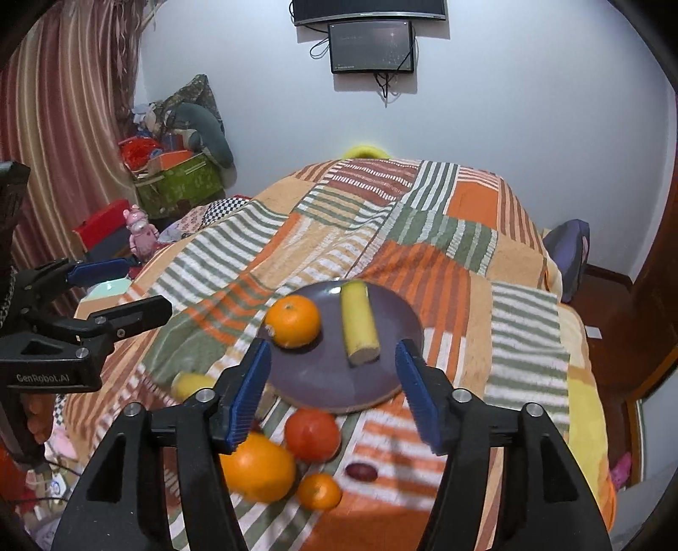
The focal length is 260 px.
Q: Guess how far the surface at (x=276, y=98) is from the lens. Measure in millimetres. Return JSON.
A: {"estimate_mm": 1185}
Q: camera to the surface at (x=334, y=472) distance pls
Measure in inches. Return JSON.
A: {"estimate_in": 7.3}
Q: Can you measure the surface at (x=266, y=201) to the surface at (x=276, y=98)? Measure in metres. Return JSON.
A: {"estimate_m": 1.080}
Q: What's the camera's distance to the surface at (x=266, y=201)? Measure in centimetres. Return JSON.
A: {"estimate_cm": 53.7}
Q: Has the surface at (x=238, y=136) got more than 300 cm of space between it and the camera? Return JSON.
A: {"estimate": false}
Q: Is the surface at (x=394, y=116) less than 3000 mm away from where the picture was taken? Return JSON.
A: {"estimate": true}
